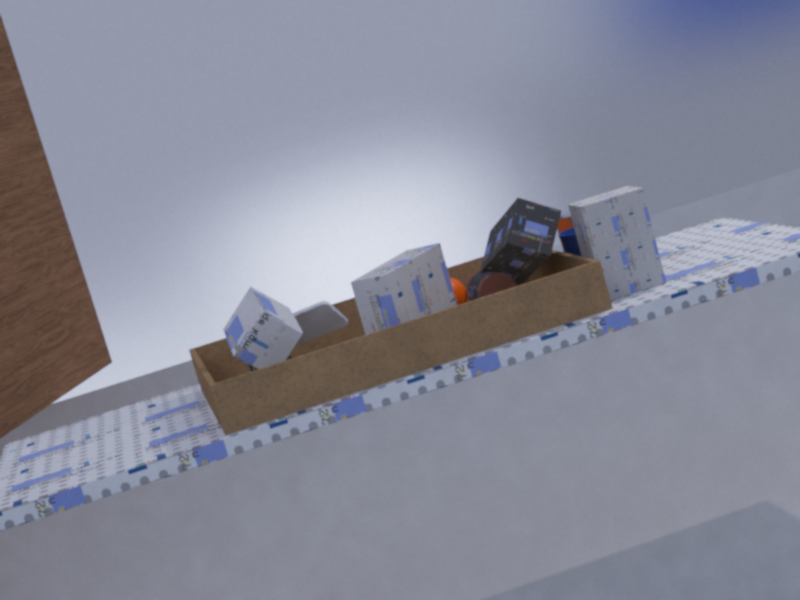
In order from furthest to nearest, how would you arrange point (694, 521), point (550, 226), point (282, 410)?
point (694, 521)
point (550, 226)
point (282, 410)

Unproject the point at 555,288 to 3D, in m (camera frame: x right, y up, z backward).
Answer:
(0.229, 0.017, -2.300)

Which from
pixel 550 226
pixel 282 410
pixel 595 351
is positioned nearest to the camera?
pixel 282 410

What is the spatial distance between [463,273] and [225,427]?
620 mm

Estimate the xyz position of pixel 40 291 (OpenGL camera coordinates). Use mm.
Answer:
(-1598, 38, -6958)

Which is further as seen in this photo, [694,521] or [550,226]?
[694,521]

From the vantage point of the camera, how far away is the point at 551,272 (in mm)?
2551

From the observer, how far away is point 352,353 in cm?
224.7

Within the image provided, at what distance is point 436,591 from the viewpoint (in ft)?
10.318

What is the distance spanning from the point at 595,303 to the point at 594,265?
0.056 m

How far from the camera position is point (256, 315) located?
2.283 meters

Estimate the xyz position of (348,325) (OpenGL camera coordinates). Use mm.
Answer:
(-87, -43, -2641)

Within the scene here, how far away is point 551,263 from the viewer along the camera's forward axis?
253.4 centimetres

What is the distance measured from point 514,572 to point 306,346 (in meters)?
0.782

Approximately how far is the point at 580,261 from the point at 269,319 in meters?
0.482

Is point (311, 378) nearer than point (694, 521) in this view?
Yes

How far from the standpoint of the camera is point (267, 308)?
90.73 inches

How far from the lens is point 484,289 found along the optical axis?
8.205 ft

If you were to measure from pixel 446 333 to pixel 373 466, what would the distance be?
200.9 centimetres

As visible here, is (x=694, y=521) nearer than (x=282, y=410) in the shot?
No

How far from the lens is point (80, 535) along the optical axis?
4.405 meters

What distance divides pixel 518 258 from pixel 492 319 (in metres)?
0.177

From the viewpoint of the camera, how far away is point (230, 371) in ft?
8.554
